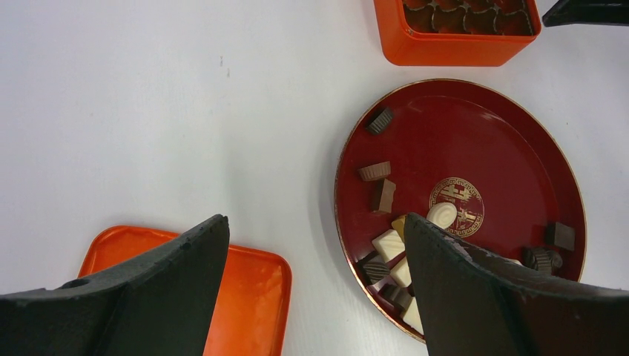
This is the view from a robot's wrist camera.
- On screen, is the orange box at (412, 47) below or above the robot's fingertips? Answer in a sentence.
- The orange box at (412, 47) appears above the robot's fingertips in the image.
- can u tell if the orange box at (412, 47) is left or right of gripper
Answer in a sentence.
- It's right for the orange box at (412, 47).
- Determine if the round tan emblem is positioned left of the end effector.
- nope
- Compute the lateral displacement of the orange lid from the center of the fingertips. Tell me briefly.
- Close to 0.065 m to the left.
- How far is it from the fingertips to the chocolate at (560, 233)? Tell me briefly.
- Around 0.358 m, I'd say.
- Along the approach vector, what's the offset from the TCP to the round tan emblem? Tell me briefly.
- 0.144 m in the pointing direction.
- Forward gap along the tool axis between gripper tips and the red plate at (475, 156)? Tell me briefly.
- 0.188 m more.
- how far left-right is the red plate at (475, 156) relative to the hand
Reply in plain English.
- Roughly 0.193 m to the right for the red plate at (475, 156).
